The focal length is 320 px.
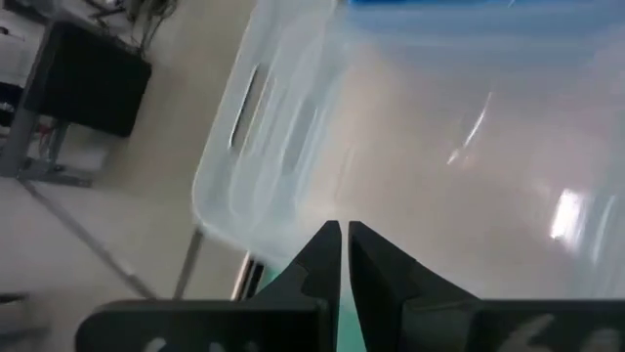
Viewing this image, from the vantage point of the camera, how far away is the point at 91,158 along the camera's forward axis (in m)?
2.382

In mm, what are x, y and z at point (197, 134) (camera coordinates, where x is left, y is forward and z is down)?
(678, 1821, -257)

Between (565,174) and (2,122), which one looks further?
(2,122)

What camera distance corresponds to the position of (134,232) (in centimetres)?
196.9

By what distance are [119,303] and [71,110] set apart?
2401mm

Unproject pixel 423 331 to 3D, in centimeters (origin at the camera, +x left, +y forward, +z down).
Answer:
(-1.7, 4.8, 2.4)

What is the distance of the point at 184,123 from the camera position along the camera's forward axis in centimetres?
190.5

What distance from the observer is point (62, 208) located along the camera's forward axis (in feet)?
8.165

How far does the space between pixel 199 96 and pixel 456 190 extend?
1.899 meters

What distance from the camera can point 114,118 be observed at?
6.806 feet

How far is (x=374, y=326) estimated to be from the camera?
7.3 centimetres

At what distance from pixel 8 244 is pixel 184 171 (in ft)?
7.776

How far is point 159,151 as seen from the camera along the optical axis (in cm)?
198.3

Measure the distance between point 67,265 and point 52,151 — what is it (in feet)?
2.798

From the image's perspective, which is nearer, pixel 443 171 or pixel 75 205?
pixel 443 171

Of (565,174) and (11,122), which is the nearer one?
(565,174)

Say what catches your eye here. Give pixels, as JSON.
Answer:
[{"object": "clear tubs", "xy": [256, 220]}]

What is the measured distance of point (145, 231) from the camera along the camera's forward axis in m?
1.915
